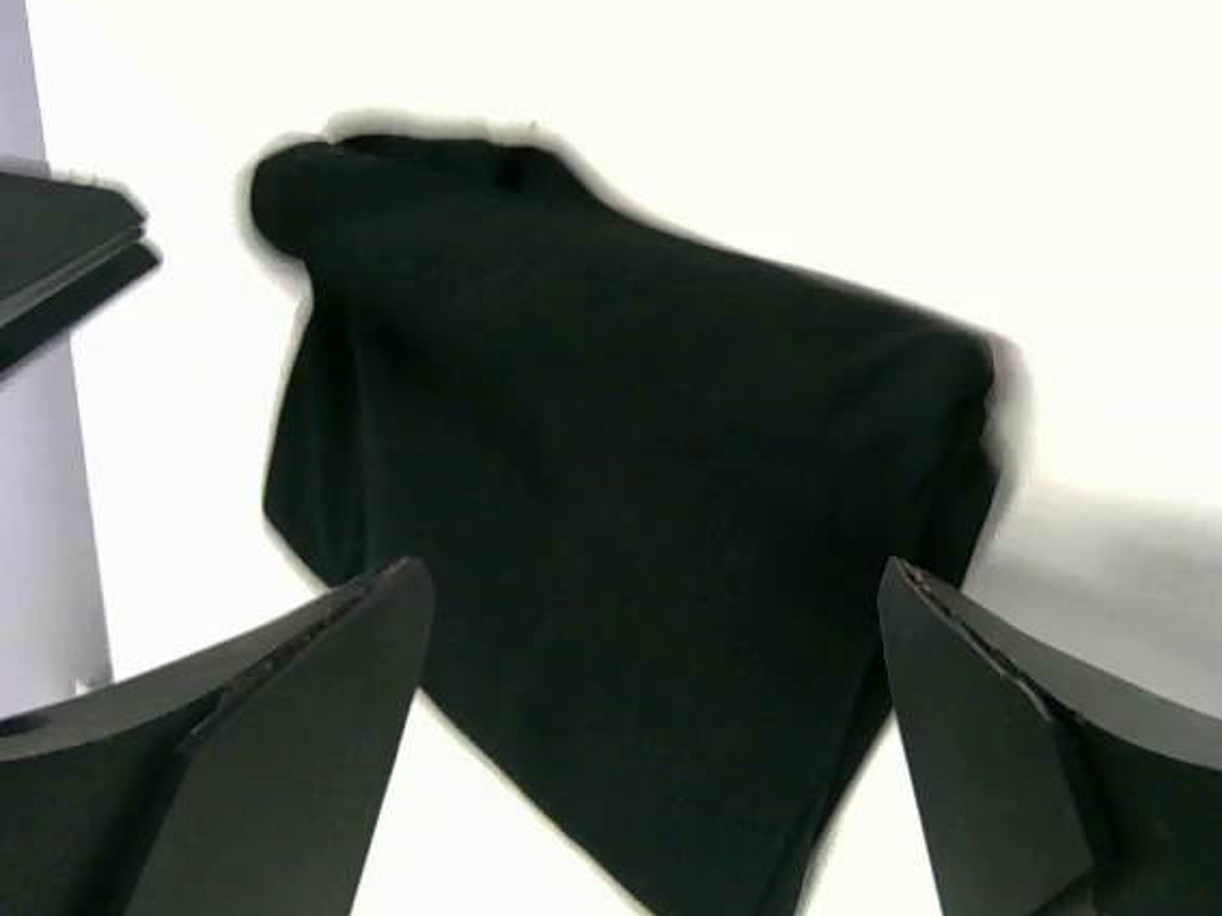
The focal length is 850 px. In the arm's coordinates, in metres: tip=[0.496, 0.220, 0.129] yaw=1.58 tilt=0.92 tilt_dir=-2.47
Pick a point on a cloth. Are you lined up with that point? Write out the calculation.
Cloth: pixel (654, 449)
Where the gripper would land if lowered vertically: (879, 494)
Offset right in the picture ≈ -0.073 m
Offset up in the picture ≈ 0.004 m
Picture right, in the arm's axes = (cos(yaw), sin(yaw)) = (cos(1.58), sin(1.58)) = (-0.009, 1.000)
Picture up, in the arm's axes = (-sin(yaw), cos(yaw)) = (-1.000, -0.009)
Move = offset right × picture right + offset up × picture up = -0.073 × (-0.009, 1.000) + 0.004 × (-1.000, -0.009) = (-0.003, -0.073) m
Target = tip + move = (0.496, 0.220) + (-0.003, -0.073) = (0.493, 0.147) m
Distance to move = √((-0.003)² + (-0.073)²) = 0.073 m
Lined up (within 0.02 m)? 0.073 ≥ 0.02, so no
